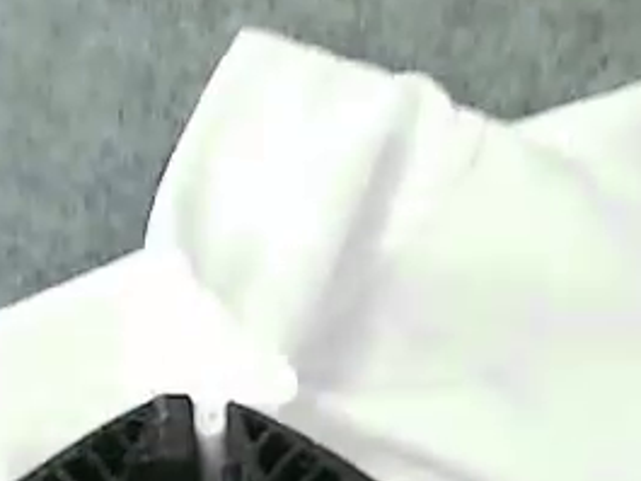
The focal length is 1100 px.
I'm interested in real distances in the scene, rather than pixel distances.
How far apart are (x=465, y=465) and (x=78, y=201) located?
8.1 cm

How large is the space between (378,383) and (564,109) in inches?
2.28

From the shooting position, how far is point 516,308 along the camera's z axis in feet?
0.582

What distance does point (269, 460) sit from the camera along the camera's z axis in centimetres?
12.3

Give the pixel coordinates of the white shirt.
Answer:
[615, 322]

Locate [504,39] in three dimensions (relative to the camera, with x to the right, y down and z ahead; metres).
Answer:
(0.034, -0.037, 0.208)

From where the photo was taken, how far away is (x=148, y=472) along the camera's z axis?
11.7 centimetres

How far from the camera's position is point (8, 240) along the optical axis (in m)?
0.192

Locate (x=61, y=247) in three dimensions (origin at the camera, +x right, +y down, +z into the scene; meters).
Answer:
(-0.046, 0.001, 0.193)

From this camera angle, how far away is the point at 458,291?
0.177 metres

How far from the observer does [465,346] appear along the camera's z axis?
176mm

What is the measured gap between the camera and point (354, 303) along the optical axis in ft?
0.567

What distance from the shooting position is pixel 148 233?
0.588ft

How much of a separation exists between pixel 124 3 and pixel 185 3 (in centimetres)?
1.1
